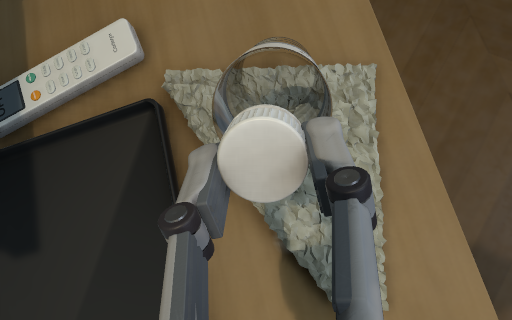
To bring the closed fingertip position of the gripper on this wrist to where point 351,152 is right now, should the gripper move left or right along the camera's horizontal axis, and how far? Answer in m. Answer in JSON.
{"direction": "right", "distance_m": 0.074}

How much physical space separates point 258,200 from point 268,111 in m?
0.031

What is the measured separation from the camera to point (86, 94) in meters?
0.391

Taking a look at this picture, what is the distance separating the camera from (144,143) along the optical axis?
357 millimetres

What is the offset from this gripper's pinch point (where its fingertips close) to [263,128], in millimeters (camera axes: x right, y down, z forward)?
(-1, -14, -7)

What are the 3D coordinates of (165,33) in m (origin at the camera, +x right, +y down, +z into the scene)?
(-0.092, -0.128, 0.387)

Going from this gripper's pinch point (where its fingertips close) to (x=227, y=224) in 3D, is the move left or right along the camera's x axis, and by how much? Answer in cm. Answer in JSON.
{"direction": "left", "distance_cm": 2.8}

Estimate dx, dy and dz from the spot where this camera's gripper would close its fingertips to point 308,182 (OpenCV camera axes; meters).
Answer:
(0.038, 0.014, 0.175)

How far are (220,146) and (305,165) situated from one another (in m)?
0.029

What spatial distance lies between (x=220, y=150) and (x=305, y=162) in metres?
0.028

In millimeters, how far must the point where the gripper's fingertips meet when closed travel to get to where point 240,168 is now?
9

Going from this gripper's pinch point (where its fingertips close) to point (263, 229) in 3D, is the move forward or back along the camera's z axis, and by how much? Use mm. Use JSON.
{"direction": "forward", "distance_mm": 188}

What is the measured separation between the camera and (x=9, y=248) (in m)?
0.362

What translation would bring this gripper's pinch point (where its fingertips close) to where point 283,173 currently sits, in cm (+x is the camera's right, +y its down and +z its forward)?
(0.6, 0.0, -0.3)

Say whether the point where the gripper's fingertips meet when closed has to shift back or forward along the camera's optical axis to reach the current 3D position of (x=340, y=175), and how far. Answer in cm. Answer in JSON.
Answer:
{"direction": "back", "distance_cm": 2.7}

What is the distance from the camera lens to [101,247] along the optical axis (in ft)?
1.121

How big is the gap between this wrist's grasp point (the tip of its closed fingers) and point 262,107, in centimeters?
2.5

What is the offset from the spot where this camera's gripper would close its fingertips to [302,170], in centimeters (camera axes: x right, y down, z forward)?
(1.2, -0.1, -0.3)

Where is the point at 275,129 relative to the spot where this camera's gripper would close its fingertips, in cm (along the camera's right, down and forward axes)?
(0.3, -1.4, -0.8)

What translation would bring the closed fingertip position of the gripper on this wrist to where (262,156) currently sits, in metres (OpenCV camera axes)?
(-0.001, -0.006, -0.004)
